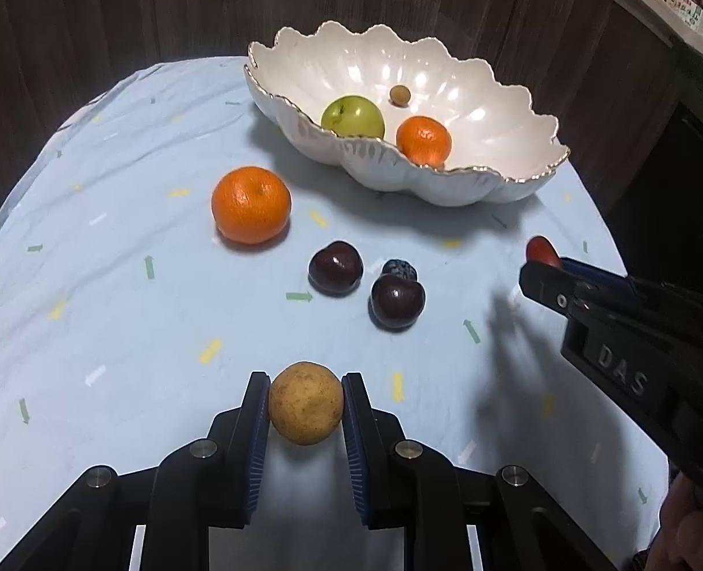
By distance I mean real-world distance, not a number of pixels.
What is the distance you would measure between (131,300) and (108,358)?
3.6 centimetres

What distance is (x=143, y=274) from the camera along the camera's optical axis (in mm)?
178

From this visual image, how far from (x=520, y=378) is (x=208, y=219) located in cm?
21.5

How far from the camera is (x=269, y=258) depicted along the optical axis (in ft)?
0.669

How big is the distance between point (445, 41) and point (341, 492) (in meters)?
0.611

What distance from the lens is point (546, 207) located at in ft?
0.942

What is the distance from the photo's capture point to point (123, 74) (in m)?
0.487

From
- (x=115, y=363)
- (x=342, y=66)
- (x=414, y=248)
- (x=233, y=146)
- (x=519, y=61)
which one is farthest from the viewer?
(x=519, y=61)

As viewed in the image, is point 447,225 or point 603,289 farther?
point 447,225

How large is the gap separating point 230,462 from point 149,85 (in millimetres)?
415

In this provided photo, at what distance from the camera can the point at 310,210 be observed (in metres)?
0.232

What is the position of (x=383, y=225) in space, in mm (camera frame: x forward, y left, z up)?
(237, -22, 40)

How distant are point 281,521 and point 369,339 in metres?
0.101

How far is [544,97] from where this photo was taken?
51.6 cm

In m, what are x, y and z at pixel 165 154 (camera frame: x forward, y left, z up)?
(0.241, 0.146, 0.108)

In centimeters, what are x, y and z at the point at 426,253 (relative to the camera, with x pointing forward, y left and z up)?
(22.9, -4.9, 2.1)

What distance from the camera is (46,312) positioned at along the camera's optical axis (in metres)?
0.148

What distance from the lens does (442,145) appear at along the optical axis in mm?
252

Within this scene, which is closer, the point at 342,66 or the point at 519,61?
the point at 342,66

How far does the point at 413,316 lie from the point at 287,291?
0.229ft

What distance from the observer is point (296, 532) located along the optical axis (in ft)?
0.401

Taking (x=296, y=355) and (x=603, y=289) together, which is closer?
(x=603, y=289)

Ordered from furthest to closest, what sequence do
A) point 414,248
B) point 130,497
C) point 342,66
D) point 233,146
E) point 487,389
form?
1. point 342,66
2. point 233,146
3. point 414,248
4. point 487,389
5. point 130,497
